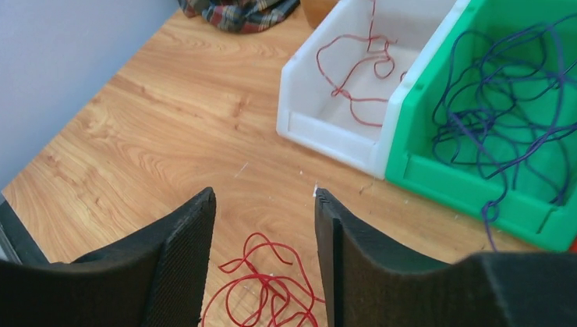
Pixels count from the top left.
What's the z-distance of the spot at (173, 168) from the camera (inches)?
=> 16.2 in
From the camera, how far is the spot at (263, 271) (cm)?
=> 30.0 cm
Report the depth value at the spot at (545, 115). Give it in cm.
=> 27.9 cm
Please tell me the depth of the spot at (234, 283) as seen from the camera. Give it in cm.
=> 30.2 cm
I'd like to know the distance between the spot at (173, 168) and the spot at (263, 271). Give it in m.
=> 0.187 m
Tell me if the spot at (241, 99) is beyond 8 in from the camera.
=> Yes
